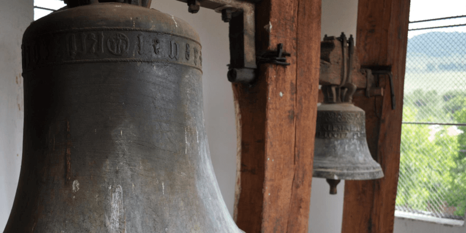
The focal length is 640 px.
Physically, the bell mouth rim at (348, 174) is about 0.40 m in length.
The span of the iron bracket at (384, 72) from edge to edge is 0.19 m.
From the lens, the bell mouth rim at (348, 174) is about 3.52 m away.
The image puts the iron bracket at (384, 72) at a depth of 3.99 m.
